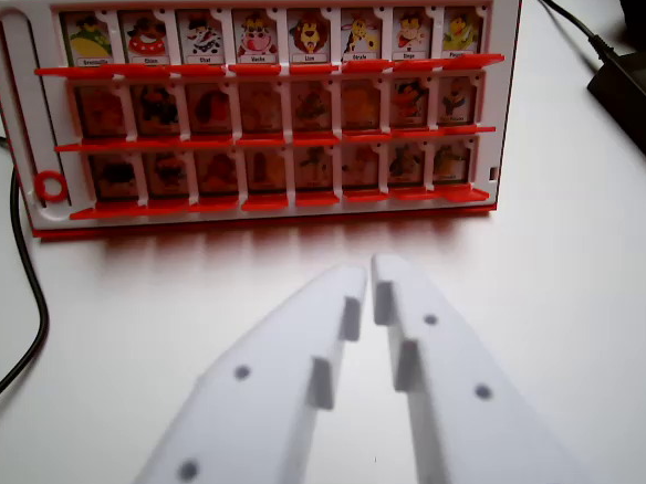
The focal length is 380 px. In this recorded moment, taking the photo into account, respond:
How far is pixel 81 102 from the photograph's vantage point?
0.225 metres

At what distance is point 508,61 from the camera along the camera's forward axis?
0.764ft

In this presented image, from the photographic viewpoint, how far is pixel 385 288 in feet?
0.305

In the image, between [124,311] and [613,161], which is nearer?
[124,311]

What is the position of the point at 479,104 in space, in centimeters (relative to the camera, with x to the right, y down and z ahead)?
(10.1, -8.9, 24.2)

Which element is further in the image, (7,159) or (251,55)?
(7,159)

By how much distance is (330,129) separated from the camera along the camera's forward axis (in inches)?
9.60

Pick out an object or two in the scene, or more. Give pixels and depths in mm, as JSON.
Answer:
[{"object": "game board", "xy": [490, 103], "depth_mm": 241}, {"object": "black power adapter", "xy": [639, 92], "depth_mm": 294}]

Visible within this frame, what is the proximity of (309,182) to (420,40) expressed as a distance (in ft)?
0.369

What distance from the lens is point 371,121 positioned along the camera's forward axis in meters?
0.245

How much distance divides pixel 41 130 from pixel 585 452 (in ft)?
1.166

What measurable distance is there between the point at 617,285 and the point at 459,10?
206 mm

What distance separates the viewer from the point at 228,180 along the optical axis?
0.253m

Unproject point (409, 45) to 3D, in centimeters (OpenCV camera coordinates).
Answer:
(5.3, -12.1, 23.0)

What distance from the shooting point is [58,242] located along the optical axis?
253 mm

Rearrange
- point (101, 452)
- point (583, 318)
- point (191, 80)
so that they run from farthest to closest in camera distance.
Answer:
1. point (583, 318)
2. point (191, 80)
3. point (101, 452)

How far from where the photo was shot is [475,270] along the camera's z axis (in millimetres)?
256

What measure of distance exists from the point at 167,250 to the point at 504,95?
240 millimetres
